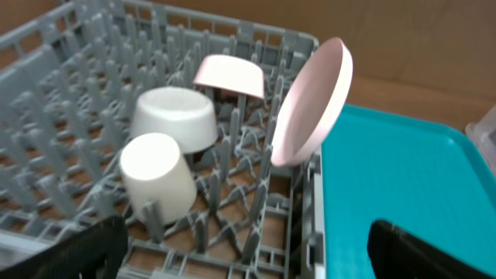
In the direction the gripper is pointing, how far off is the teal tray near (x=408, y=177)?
approx. 28.0 centimetres
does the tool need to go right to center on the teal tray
yes
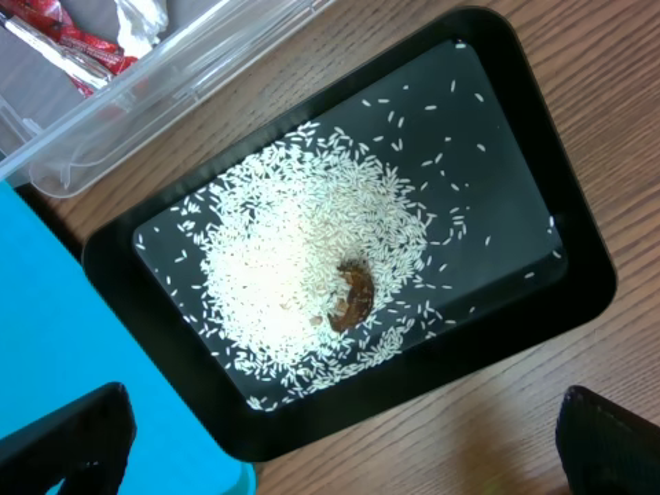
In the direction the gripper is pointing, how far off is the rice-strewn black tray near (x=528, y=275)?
approx. 18.6 centimetres
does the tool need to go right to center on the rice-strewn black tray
yes
